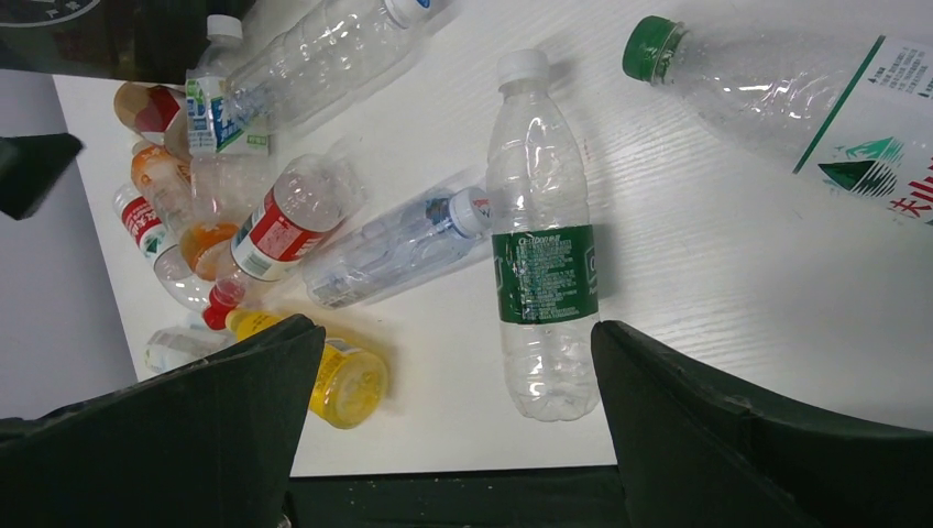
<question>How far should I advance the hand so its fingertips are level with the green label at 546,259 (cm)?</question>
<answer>Around 10 cm.</answer>
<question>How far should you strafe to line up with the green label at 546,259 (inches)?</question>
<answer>Right 2 in.</answer>
